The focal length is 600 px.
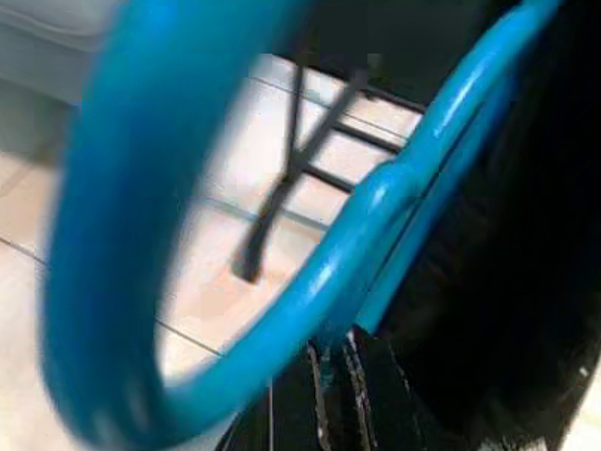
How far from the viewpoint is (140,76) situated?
96mm

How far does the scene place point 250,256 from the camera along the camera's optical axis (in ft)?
2.936

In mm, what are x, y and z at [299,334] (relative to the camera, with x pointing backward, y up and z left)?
(-74, -13, 0)

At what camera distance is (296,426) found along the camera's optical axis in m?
0.075

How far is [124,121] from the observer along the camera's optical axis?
96 millimetres

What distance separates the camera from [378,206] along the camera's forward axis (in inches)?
3.62

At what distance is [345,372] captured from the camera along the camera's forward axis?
82mm

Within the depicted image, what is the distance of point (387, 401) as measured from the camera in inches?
3.04

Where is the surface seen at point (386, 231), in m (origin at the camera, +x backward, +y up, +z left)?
(-0.090, -0.001, -0.012)

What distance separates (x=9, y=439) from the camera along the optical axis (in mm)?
778

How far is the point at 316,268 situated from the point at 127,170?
0.037 metres

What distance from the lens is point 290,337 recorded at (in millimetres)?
73

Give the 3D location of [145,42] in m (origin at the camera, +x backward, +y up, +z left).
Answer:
(-0.096, 0.029, 0.025)
